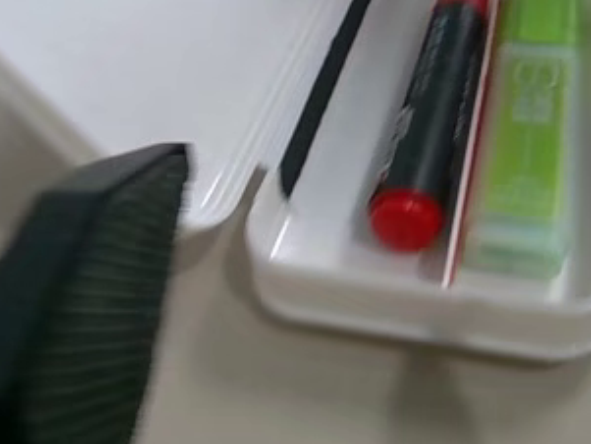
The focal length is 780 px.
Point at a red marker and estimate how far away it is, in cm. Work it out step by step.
Pixel: (427, 107)
Edges: (406, 99), (469, 118)
Apparent span = sqrt((469 - 406)^2 + (118 - 99)^2) = 66 px
Physical span ≈ 1.7 cm
Depth = focal length * physical span / apparent span = 780 * 1.7 / 66 = 20.1 cm
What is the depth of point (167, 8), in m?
0.181
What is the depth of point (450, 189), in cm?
17.9
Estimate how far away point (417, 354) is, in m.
0.160
